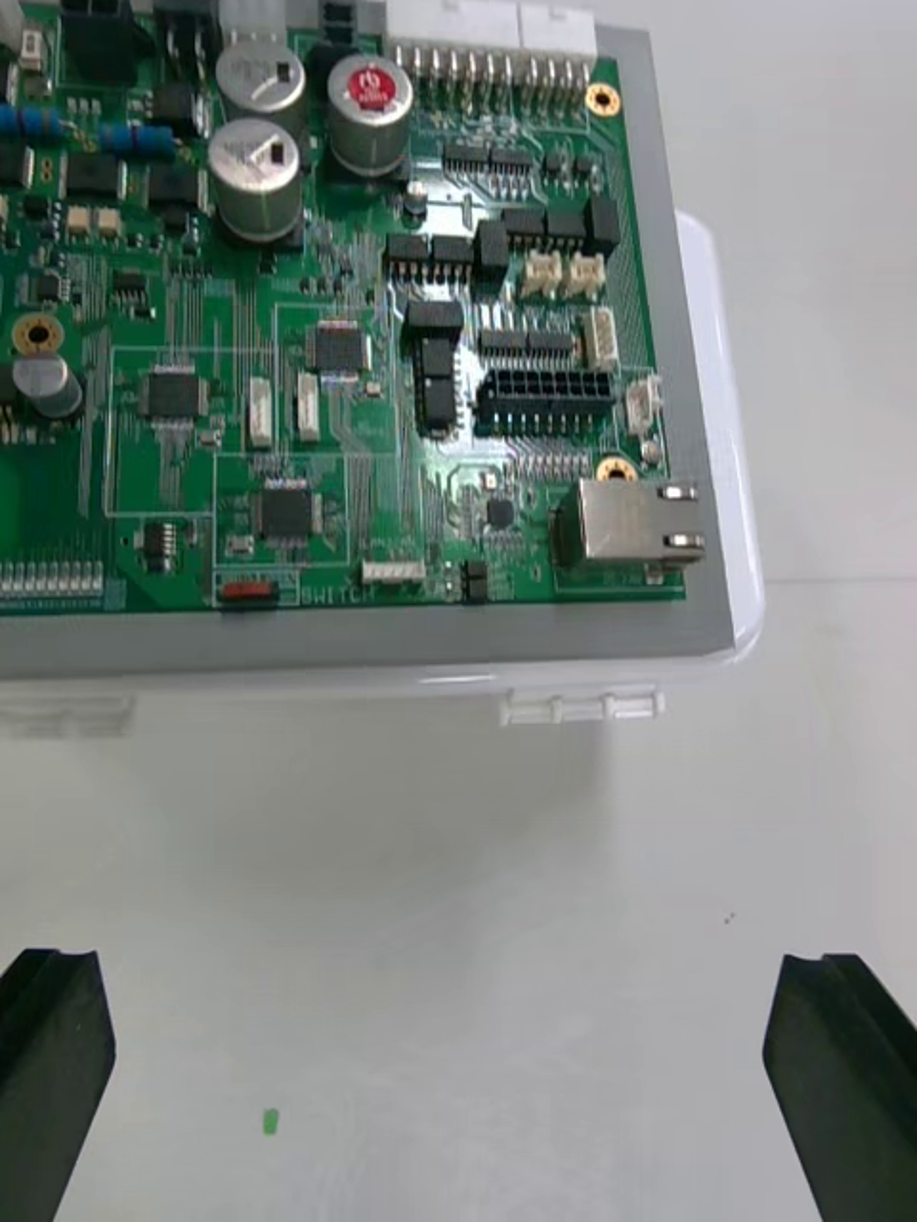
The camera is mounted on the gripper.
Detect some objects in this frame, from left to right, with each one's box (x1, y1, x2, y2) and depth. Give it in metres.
- green circuit board: [0, 6, 684, 615], 0.149 m
- small green fragment: [264, 1107, 279, 1136], 0.266 m

